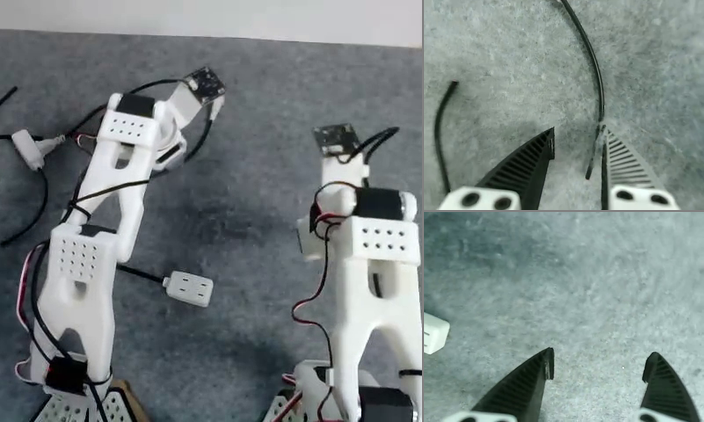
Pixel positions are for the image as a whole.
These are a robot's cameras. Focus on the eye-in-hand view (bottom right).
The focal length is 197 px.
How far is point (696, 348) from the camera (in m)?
0.21
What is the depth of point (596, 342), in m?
0.20
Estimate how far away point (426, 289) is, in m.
0.18
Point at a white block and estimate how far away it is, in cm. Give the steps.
Pixel: (433, 333)
Endpoints: (436, 317), (436, 350)
Size in the image = 350 - 317 = 33 px
Actual size ~ 3.2 cm
Distance from the camera = focal length * actual size / size in the image = 197 * 3.2 / 33 = 19.1 cm
